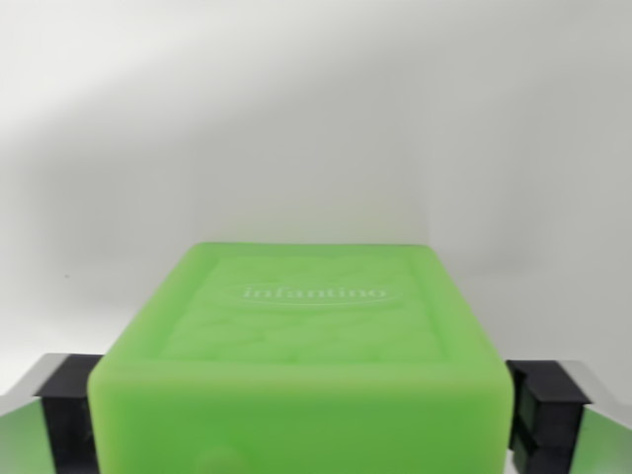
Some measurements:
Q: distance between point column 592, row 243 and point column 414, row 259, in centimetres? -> 4.1 cm
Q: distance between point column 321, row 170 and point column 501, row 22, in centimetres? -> 4.5 cm
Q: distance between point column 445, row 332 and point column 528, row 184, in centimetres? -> 4.8 cm
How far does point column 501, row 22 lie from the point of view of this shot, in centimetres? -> 9.6 cm
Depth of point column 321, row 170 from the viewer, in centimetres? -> 10.6 cm
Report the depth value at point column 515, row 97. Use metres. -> 0.101 m
